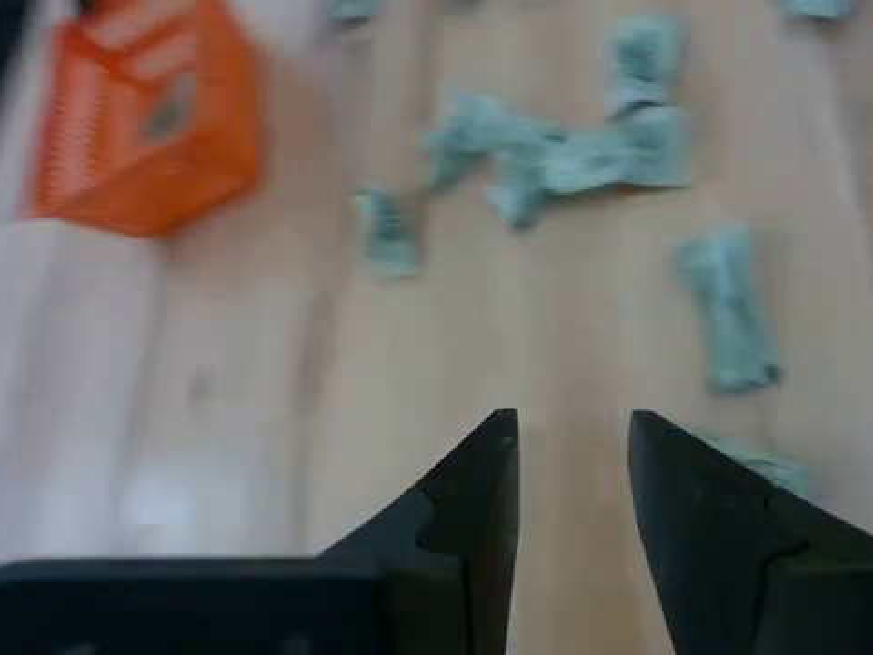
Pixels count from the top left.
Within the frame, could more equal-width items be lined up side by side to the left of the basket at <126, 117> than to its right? no
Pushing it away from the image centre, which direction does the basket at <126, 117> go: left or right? left
